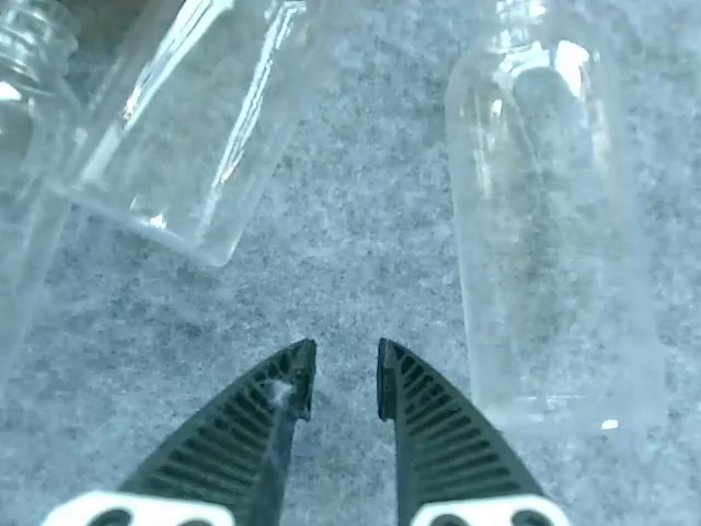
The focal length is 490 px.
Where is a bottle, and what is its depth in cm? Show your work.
Position in the image: (565, 358)
Opposite edges: (455, 226), (635, 208)
Span in the image = sqrt((635 - 455)^2 + (226 - 208)^2) = 181 px
Actual span: about 5.3 cm
Depth = focal length * actual span / span in the image = 490 * 5.3 / 181 = 14.3 cm
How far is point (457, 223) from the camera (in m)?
0.140
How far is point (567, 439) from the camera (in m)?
0.136
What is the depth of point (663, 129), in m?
0.148
